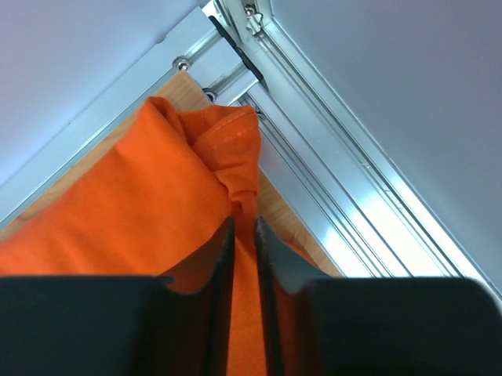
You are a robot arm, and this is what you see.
side shift to align with the orange cloth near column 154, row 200: Left 5 centimetres
forward distance from the jaw tips along the gripper's axis to the orange cloth: 3 centimetres
